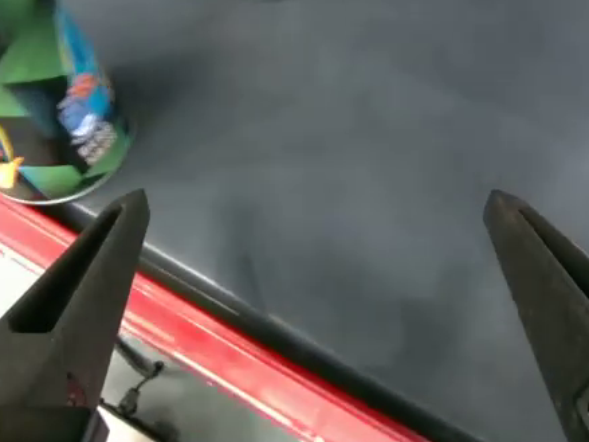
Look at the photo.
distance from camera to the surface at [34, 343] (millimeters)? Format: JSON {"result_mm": 69}
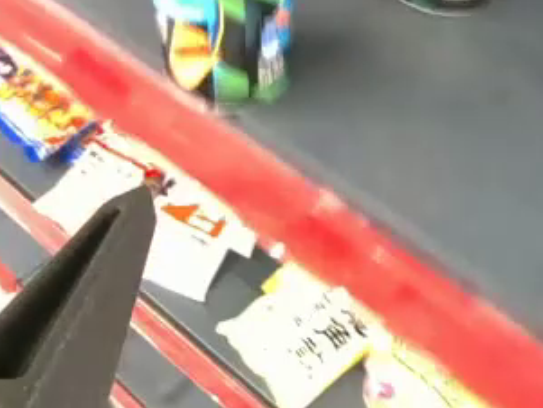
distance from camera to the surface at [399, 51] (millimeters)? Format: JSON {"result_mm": 333}
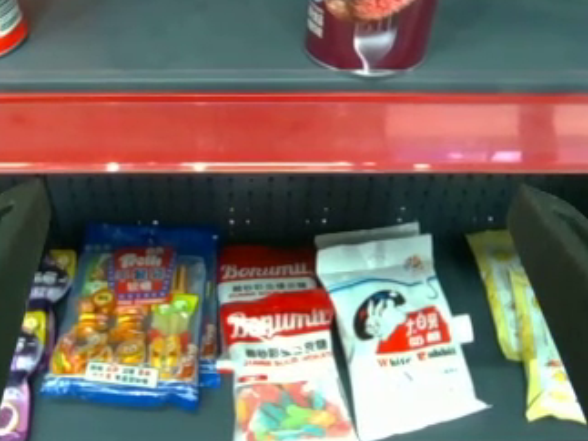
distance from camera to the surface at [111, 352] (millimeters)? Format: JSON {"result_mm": 612}
